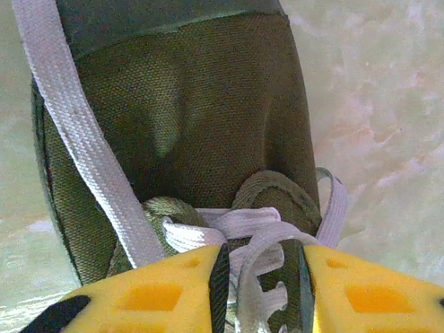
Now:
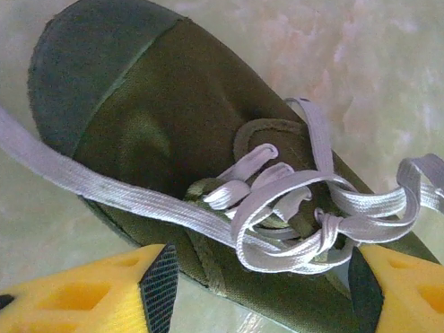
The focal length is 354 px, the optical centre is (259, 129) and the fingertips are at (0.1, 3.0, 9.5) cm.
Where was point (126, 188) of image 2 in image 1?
[95, 134]
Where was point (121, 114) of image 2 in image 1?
[148, 60]
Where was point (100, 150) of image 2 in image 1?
[100, 71]
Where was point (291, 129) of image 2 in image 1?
[304, 207]
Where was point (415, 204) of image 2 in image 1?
out of view
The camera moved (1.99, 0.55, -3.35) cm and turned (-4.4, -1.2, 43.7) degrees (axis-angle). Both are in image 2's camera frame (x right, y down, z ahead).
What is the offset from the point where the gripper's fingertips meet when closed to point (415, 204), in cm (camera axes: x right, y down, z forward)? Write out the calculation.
Same point in image 1: out of view, so can't triangulate
Depth ≈ 14.2 cm
Right of the camera = (x − centre x) × depth / focal length = (415 − 259) × 14.2 / 354 = 6.3 cm
Down from the camera = (y − centre y) × depth / focal length = (204 − 129) × 14.2 / 354 = 3.0 cm
Offset = (right, down, depth) − fingertips = (6.3, 3.0, 14.2) − (0.1, 3.0, 9.5) = (6.2, 0.0, 4.7) cm
Is that point where the fingertips would close? no
